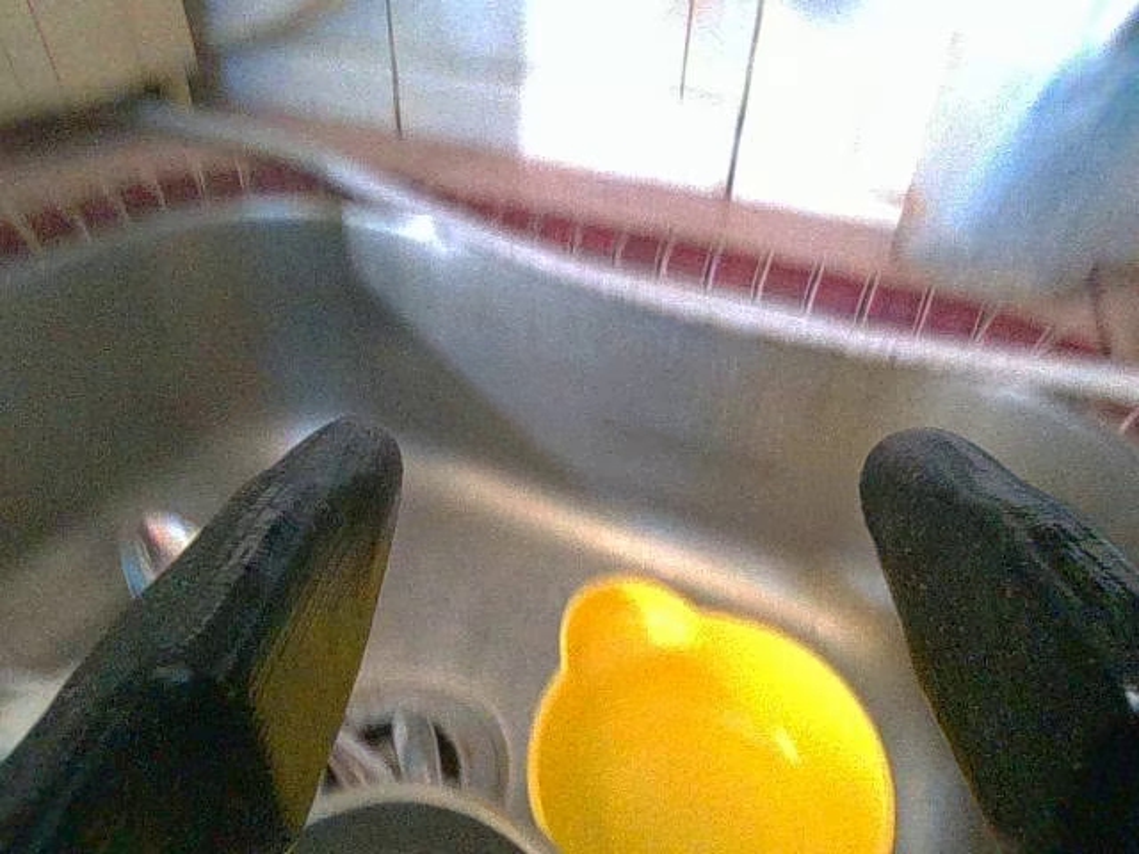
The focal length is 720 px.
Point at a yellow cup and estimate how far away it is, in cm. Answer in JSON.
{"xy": [712, 746], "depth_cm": 24.4}
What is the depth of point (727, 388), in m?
0.275
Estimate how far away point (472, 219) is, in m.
0.301
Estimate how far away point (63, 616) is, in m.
0.298
